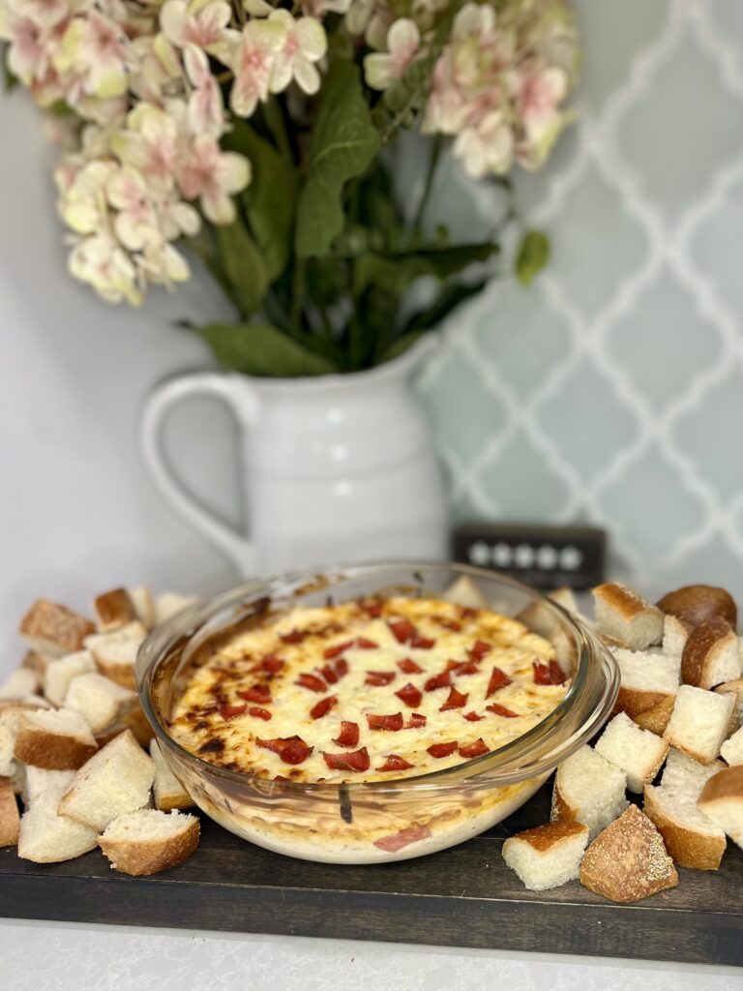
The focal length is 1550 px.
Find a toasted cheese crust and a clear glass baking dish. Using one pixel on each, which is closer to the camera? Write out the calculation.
Toasted cheese crust: at (369, 690), depth ~ 82.8 cm
Clear glass baking dish: at (386, 799), depth ~ 70.1 cm
Compare the depths: 70.1 < 82.8
Answer: clear glass baking dish
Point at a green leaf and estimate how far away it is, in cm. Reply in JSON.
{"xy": [335, 158], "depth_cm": 85.6}
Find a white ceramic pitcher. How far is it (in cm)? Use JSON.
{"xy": [318, 467], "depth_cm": 100.5}
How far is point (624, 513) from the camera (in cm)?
111.5
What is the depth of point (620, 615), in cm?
83.4
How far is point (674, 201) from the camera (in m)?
1.022
